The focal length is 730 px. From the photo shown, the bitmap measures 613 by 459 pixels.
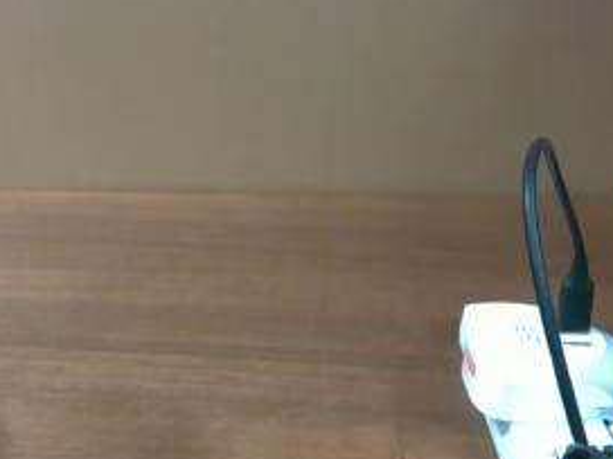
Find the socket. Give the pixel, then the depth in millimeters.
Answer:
(537, 399), 347 millimeters

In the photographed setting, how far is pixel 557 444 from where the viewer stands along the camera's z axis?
34.7 centimetres

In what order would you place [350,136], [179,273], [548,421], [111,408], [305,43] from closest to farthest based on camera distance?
[548,421] → [111,408] → [179,273] → [305,43] → [350,136]

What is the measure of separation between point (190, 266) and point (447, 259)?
0.19 meters

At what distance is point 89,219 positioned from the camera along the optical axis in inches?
22.85

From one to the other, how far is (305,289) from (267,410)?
5.02 inches

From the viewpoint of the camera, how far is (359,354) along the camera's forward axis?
0.44 metres

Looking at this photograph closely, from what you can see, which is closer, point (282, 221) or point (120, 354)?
point (120, 354)

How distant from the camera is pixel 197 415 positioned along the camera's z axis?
384 mm

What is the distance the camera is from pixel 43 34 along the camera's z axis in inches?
22.53

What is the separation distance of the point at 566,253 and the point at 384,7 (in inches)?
9.03

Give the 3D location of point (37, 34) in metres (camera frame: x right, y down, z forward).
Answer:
(-0.221, -0.160, 0.572)

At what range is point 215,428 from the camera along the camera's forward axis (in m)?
0.37

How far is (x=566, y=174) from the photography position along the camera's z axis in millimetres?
656

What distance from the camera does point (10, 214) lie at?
0.58m

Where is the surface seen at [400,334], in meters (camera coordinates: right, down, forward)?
(0.055, 0.064, 0.460)

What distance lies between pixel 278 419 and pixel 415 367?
0.303 feet

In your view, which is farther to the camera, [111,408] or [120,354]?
[120,354]
